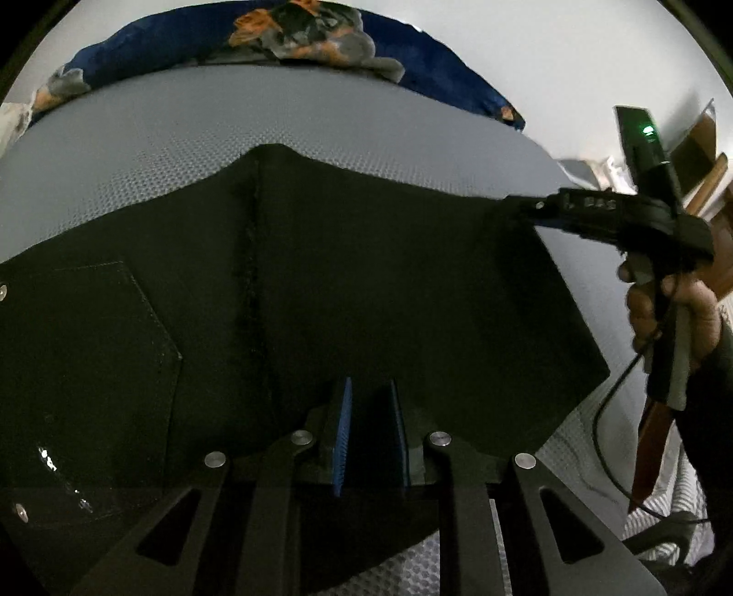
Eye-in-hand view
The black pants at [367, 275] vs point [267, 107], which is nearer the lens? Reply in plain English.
The black pants at [367, 275] sits closer.
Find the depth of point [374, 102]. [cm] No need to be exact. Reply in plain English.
30 centimetres or so.
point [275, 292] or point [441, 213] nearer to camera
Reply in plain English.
The closer one is point [275, 292].
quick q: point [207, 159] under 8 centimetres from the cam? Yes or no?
No
